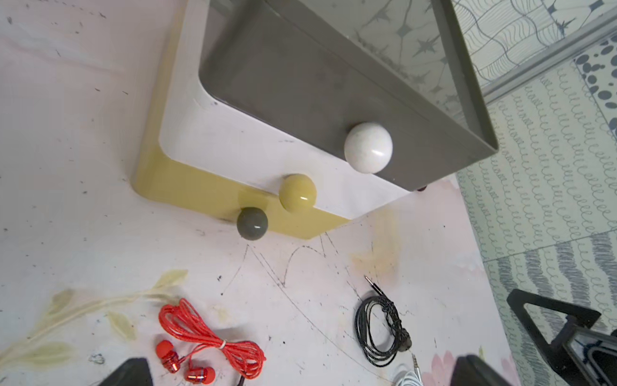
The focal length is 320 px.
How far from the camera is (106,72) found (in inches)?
11.54

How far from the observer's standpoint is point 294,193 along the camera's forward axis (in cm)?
24.0

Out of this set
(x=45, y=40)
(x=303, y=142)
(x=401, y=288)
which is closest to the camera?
(x=303, y=142)

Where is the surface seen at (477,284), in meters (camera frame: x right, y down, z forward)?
(0.320, 0.163, 0.614)

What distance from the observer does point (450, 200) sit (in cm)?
66.6

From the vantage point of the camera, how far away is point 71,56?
0.907 ft

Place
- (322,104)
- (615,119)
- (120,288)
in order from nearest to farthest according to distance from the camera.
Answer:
(322,104), (120,288), (615,119)

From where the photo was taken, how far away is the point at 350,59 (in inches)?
6.28

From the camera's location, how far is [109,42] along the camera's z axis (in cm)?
30.4

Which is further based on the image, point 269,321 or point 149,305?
point 269,321

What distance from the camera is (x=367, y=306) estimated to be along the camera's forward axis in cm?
40.0

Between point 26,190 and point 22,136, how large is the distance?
0.133 feet

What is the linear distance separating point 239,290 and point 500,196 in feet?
2.165

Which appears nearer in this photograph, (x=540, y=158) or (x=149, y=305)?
(x=149, y=305)

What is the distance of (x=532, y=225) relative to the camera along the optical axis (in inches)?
26.57

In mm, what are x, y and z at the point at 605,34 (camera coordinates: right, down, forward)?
(560, -279, 617)

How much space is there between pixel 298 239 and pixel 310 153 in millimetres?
166

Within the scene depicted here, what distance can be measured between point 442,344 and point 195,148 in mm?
448

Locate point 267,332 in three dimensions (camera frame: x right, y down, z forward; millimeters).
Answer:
(-40, 125, 307)

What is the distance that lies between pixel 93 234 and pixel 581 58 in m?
0.865

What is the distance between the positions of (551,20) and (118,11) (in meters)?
0.711

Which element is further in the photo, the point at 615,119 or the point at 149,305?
the point at 615,119

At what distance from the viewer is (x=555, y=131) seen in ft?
2.187
